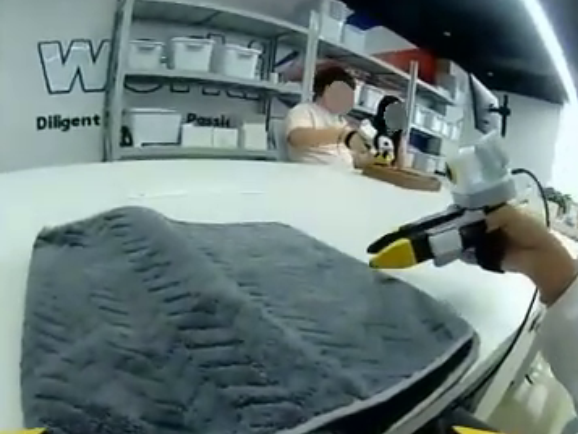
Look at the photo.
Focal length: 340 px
* **depth order the point at (57,26) vs the point at (280,110) - farther:** the point at (280,110)
* **viewer distance to the point at (76,264):** 10.4 inches
* **dist the point at (76,264) to the point at (280,110):** 130.6 inches
* **estimated 3D distance, the point at (20,76) to the point at (471,234):** 114.5 inches
